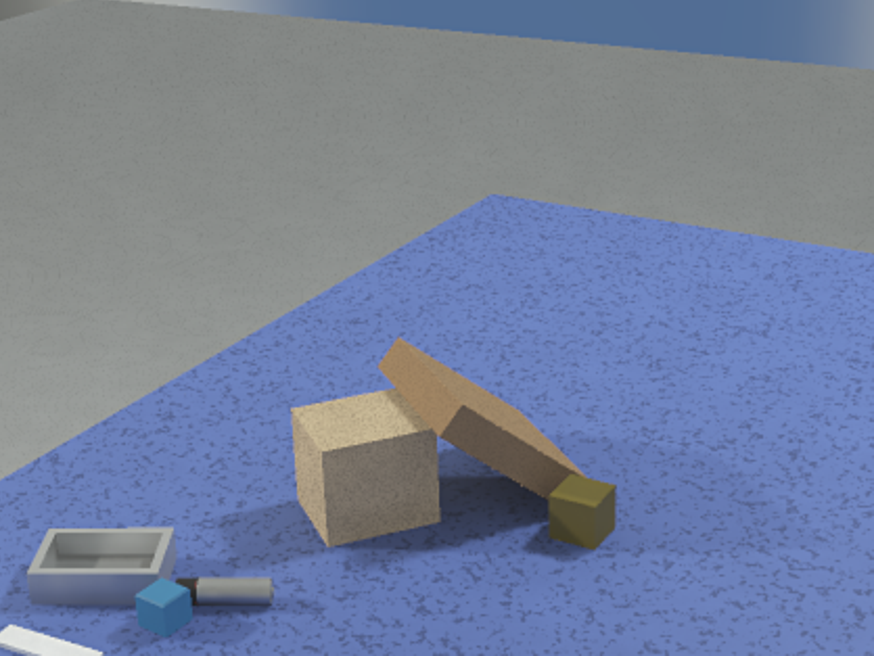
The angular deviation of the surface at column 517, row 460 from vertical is 0 deg.
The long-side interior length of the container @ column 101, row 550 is 77 millimetres.
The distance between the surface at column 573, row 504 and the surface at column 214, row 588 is 255 millimetres.
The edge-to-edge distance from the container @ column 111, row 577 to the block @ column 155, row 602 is 7 millimetres.
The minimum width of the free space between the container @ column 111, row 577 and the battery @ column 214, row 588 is 11 millimetres.
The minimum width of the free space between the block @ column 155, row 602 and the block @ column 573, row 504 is 259 millimetres.
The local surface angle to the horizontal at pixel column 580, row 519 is 90 deg.
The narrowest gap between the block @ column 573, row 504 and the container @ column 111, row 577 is 265 millimetres.
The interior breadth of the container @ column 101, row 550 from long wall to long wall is 46 millimetres.
